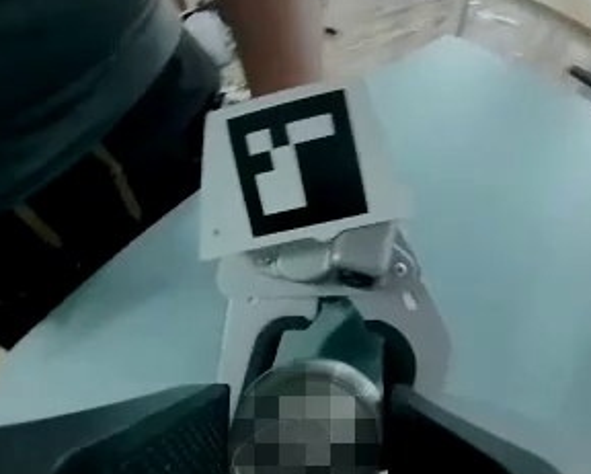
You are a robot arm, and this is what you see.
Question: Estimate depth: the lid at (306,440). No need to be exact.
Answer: 3 inches.

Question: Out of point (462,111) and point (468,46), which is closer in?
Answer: Point (462,111).

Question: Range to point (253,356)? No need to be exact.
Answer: 6 inches.

